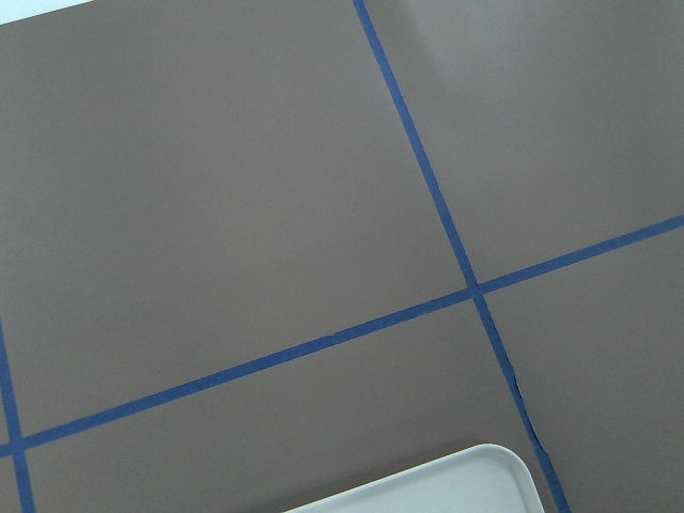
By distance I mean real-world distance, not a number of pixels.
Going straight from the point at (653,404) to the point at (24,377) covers 529 mm.
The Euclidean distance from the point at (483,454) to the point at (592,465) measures 92 mm.
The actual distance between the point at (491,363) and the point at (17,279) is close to 416 mm.
